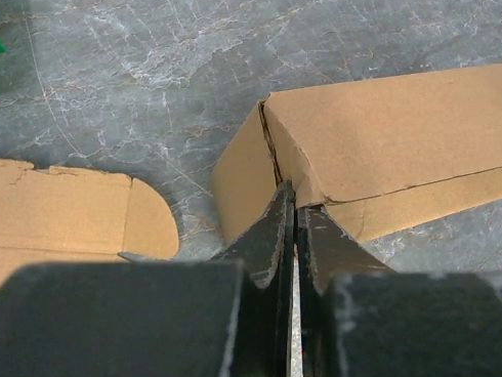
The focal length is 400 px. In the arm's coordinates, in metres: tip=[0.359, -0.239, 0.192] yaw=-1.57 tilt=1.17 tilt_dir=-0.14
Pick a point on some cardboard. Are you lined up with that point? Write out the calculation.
Cardboard: at (396, 152)
Going straight down, the gripper lands at: (296, 194)
Error right in the picture ≈ 0.028 m
Error up in the picture ≈ 0.011 m
Picture right, in the arm's axes = (cos(yaw), sin(yaw)) = (cos(-1.57), sin(-1.57)) = (0.001, -1.000)
Picture up, in the arm's axes = (-sin(yaw), cos(yaw)) = (1.000, 0.001)
Move = error right * picture right + error up * picture up = 0.028 * (0.001, -1.000) + 0.011 * (1.000, 0.001) = (0.011, -0.028) m
Goal = tip + move = (0.359, -0.239) + (0.011, -0.028) = (0.370, -0.267) m
Distance to move = sqrt(0.011^2 + (-0.028)^2) = 0.030 m
Lined up (within 0.02 m)? 0.030 >= 0.02, so no
